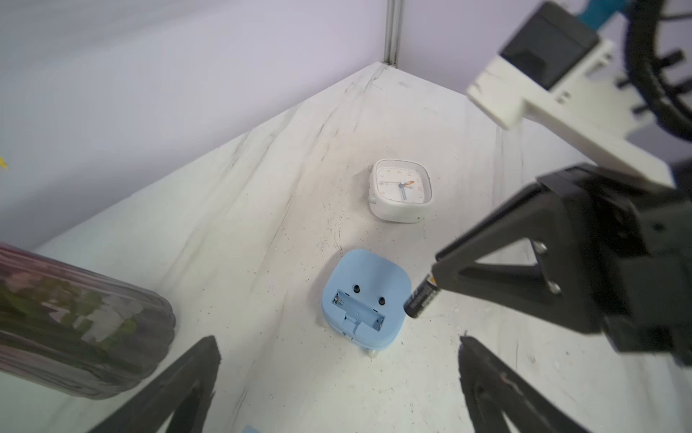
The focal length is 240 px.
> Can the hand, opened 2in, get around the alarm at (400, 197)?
no
